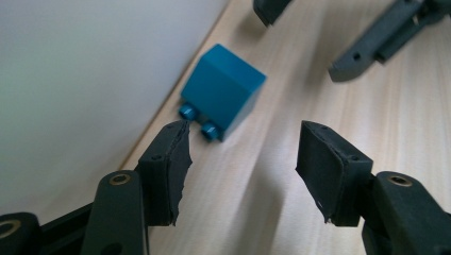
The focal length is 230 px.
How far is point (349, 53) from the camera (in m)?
0.099
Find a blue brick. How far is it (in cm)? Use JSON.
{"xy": [223, 91], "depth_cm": 11.1}
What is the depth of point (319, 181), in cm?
8.2
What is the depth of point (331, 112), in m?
0.145
